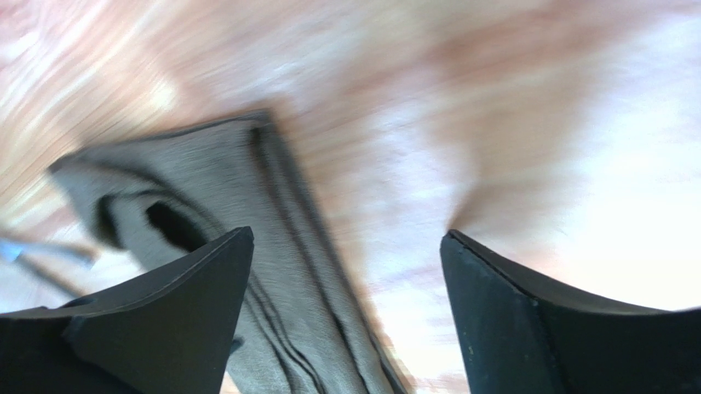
How far are the gripper fingertips from the fabric at [166, 189]?
A) 6.2 cm B) 11.5 cm C) 3.3 cm
B) 11.5 cm
